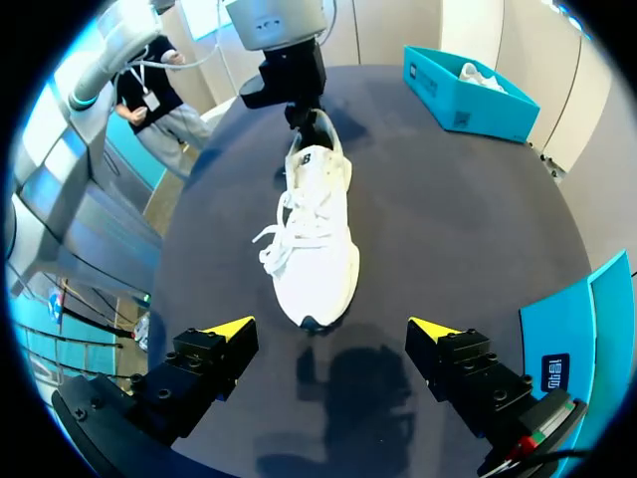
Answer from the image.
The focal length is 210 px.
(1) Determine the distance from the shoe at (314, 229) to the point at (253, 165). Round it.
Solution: Estimated: 27 centimetres.
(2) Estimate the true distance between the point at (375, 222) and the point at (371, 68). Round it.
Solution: About 77 centimetres.
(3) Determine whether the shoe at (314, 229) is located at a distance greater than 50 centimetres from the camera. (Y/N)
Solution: N
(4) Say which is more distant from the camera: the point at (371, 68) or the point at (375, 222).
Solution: I'd go with the point at (371, 68).
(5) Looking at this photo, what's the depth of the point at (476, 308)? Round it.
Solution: I'd estimate 23 centimetres.
